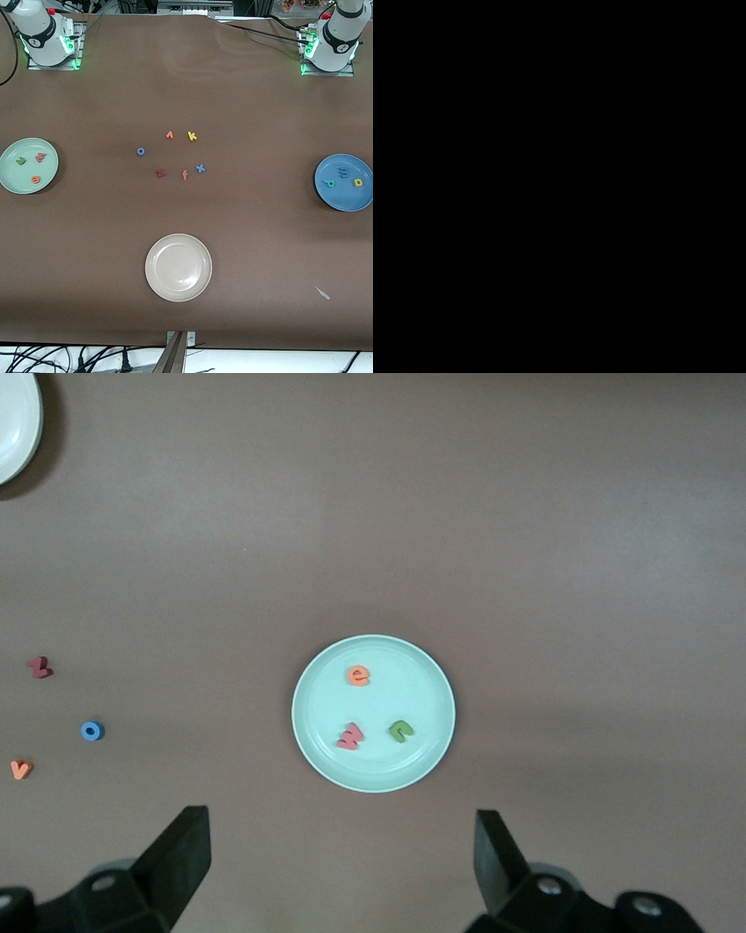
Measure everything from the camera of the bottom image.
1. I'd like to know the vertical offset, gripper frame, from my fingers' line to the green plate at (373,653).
up by 0.6 inches
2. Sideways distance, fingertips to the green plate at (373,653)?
right by 0.5 inches
